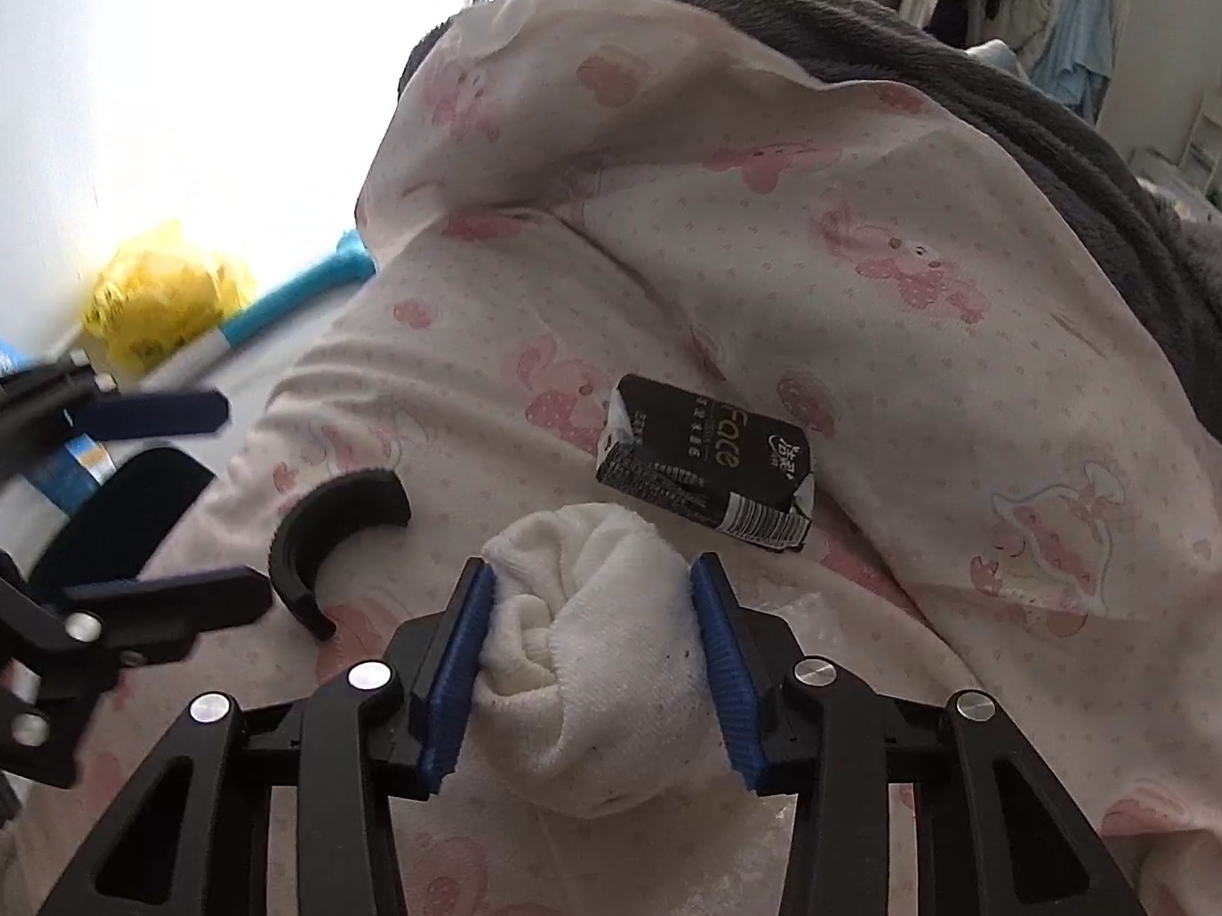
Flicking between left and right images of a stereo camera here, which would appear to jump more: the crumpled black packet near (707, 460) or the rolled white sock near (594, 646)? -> the rolled white sock
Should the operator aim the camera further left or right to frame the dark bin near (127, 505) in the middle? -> left
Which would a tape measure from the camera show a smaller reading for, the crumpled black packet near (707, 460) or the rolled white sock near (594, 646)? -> the rolled white sock
